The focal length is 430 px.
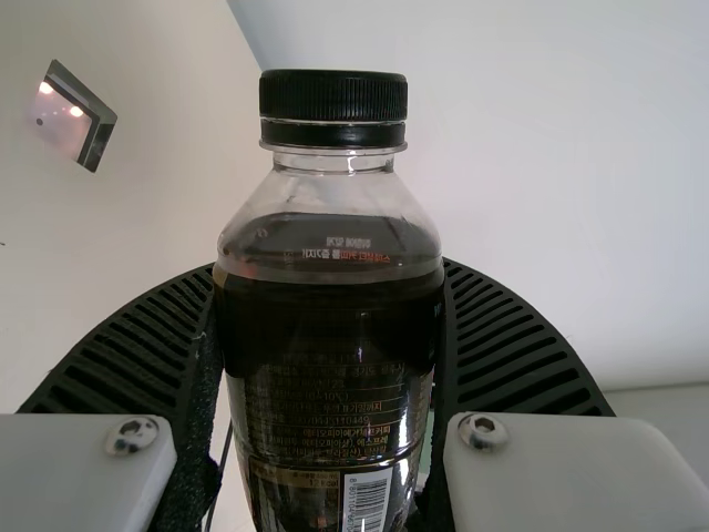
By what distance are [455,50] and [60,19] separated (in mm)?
399

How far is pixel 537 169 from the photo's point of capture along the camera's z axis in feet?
2.223

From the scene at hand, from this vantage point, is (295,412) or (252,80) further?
(252,80)

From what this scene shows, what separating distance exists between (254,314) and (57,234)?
0.913ft

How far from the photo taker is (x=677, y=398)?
2.011 meters

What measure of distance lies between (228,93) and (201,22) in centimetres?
7.9

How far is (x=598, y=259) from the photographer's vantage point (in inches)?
35.25

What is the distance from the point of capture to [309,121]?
97 millimetres

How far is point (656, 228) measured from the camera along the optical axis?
0.782 metres

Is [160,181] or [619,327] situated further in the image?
[619,327]

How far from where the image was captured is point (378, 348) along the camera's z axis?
98 mm

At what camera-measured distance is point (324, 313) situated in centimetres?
9.4

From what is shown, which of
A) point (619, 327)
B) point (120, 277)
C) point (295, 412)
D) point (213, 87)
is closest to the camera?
point (295, 412)

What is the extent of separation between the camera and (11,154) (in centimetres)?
26.5

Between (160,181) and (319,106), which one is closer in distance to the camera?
(319,106)

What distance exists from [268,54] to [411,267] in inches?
21.56

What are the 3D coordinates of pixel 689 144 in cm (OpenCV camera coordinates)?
(47.0, -16.0, 60.0)

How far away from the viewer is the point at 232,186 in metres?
0.521

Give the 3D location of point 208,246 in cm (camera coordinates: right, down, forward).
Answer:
(-16.5, -1.4, 48.8)

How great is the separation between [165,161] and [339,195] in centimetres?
35.6

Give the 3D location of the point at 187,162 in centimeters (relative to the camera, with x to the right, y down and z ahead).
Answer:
(-16.9, -9.7, 43.4)

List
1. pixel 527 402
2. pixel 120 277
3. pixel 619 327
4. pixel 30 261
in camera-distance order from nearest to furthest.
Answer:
pixel 527 402 < pixel 30 261 < pixel 120 277 < pixel 619 327
